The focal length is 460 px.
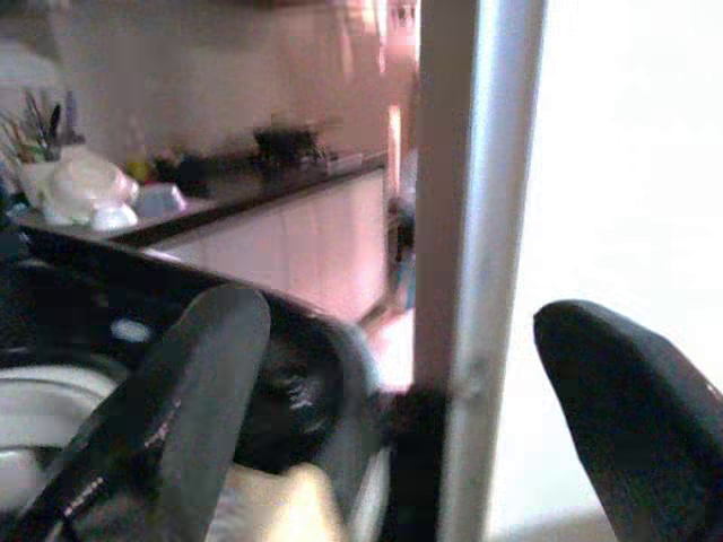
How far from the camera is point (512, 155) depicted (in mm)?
328

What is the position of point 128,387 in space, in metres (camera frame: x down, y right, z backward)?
(0.017, -0.033, -0.065)

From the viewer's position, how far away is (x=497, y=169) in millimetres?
336

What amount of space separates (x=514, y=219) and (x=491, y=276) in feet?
0.162

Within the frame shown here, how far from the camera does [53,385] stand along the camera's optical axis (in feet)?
1.473

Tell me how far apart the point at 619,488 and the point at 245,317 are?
2.80 inches

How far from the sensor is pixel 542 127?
31.2cm

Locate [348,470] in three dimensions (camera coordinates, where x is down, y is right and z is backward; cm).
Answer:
(11.5, -1.0, -26.3)

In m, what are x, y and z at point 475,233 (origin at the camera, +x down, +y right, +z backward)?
(-0.029, 0.086, -0.363)

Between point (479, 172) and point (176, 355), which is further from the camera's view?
point (479, 172)

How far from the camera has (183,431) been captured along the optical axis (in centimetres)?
6.2

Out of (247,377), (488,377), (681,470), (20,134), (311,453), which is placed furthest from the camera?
(20,134)

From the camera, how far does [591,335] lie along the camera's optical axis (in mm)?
83

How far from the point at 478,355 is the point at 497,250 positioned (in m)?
0.096

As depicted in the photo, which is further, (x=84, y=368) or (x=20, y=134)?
(x=20, y=134)

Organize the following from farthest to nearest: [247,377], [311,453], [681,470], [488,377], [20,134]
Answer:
[20,134] → [488,377] → [311,453] → [247,377] → [681,470]

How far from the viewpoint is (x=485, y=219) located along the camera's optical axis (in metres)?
0.354

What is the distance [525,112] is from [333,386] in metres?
0.228

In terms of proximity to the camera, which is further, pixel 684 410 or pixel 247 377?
pixel 247 377

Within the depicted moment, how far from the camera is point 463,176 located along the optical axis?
1.185 feet

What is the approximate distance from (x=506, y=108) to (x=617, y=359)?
0.282m

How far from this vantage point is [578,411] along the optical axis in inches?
3.37
